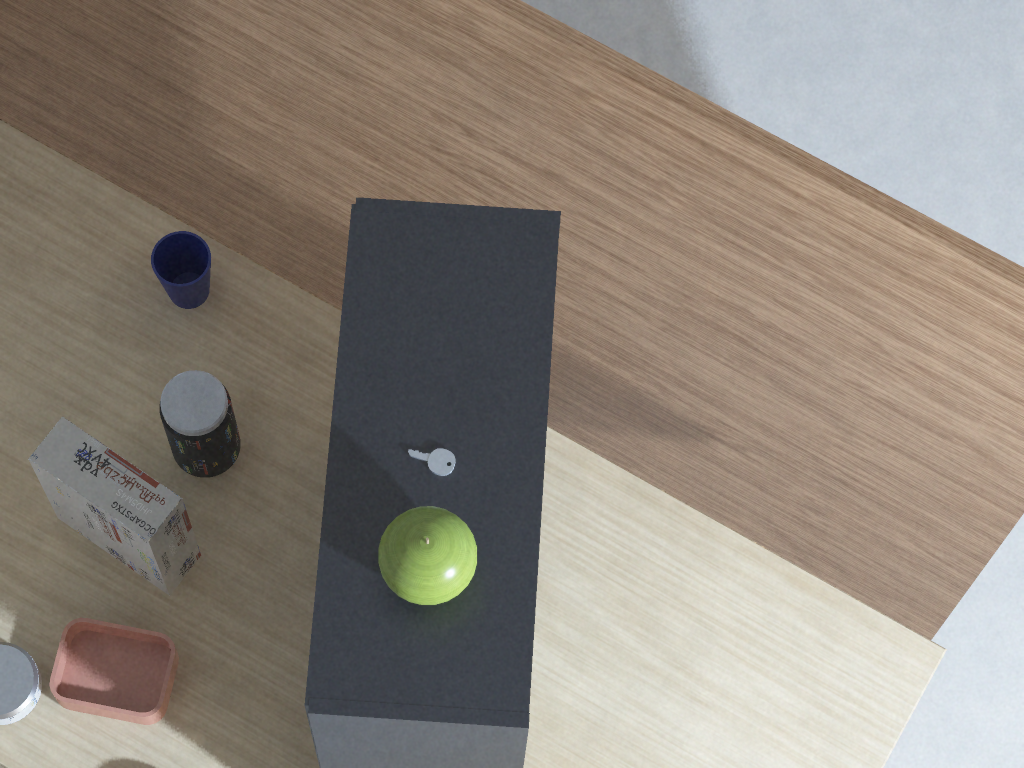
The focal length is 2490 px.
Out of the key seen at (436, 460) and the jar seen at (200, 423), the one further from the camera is the jar.
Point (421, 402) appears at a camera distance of 7.0 ft.
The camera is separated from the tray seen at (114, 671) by 8.9 ft.
